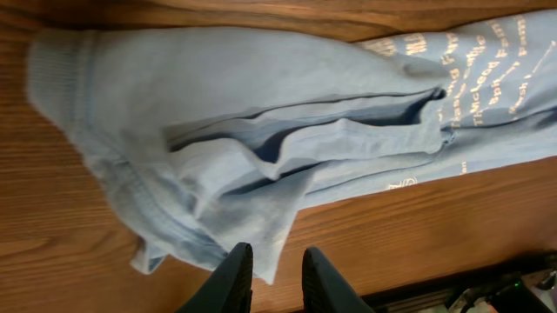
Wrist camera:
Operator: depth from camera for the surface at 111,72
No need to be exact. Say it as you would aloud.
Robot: fourteen centimetres
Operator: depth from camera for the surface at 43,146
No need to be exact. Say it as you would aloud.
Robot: seventeen centimetres
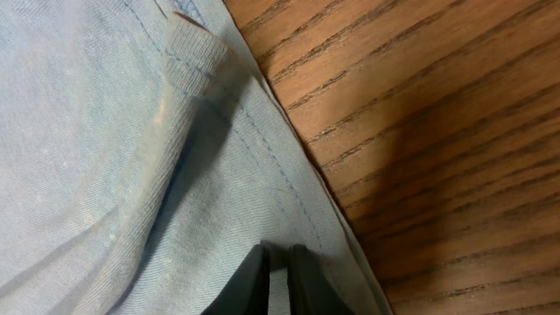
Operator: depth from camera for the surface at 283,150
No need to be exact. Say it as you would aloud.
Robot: nine centimetres
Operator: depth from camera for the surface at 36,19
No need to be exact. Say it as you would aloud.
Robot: twelve centimetres
